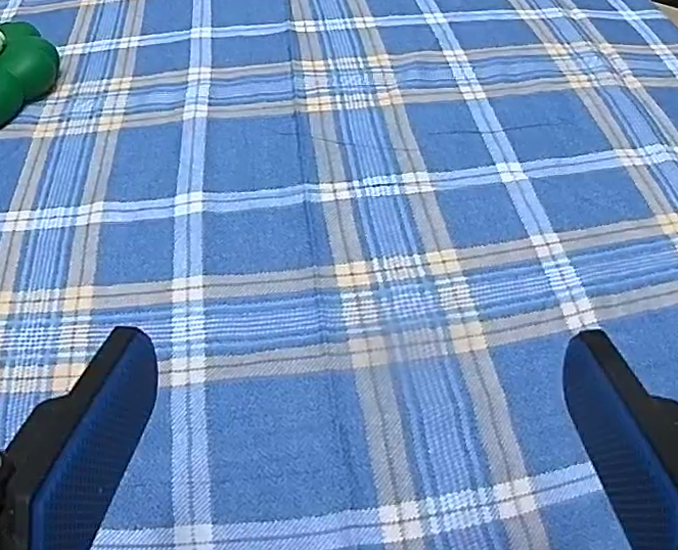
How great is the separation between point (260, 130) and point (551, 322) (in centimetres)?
17.0

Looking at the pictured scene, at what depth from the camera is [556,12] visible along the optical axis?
390mm

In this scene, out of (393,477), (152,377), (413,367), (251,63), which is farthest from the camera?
(251,63)

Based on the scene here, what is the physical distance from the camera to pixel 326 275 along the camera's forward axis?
0.254 m

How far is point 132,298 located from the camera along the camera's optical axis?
9.66 inches

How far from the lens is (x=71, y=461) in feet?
0.261

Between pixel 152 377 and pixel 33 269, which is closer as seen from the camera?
pixel 152 377

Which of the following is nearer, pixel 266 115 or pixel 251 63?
pixel 266 115

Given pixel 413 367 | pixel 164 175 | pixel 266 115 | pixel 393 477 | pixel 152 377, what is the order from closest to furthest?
1. pixel 152 377
2. pixel 393 477
3. pixel 413 367
4. pixel 164 175
5. pixel 266 115

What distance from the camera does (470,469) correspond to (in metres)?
0.202

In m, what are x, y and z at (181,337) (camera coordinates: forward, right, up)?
(0.235, -0.060, -0.025)

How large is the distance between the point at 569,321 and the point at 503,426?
5.4 centimetres

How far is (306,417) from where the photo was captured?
21.5 cm

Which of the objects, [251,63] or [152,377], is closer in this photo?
[152,377]

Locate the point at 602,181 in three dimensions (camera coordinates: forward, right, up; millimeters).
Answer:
(286, 129, 43)

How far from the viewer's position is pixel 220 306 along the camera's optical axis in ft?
0.802

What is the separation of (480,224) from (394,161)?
5.3 cm

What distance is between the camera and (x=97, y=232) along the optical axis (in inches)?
10.49

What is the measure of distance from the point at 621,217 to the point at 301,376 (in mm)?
162

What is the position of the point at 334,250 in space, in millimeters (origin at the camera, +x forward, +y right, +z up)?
(262, -2, 10)

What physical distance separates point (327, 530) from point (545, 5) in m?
0.371

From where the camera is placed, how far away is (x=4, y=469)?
7.4 centimetres

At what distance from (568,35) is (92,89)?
0.300 metres
